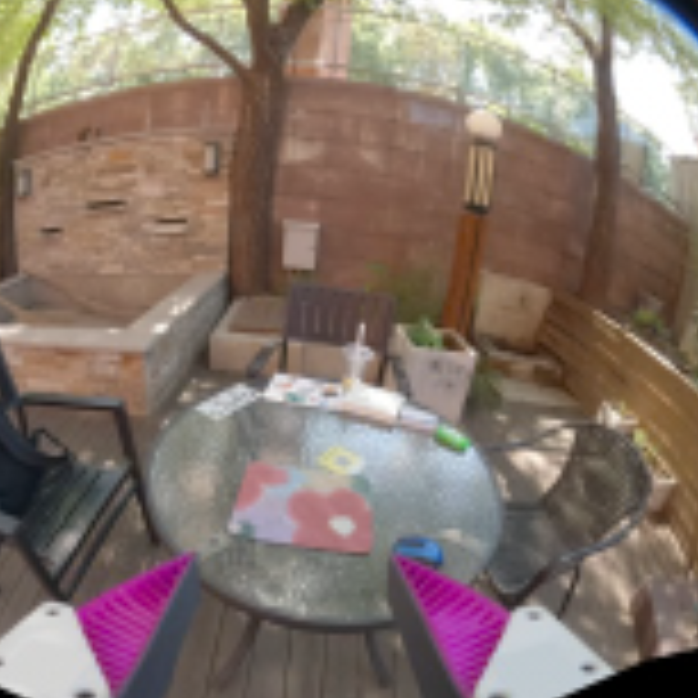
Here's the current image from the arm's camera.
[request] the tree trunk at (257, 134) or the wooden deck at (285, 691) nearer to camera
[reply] The wooden deck.
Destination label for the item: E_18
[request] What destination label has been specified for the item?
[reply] The specified destination label is E_18.
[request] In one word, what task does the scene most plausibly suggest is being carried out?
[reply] Tidying
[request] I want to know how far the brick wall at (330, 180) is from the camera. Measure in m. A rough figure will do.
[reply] 3.6 meters.
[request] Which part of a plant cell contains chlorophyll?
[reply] The chloroplast
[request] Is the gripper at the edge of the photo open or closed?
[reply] The gripper is open.
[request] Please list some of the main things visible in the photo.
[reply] Table, chairs, trees, lamp post, wall
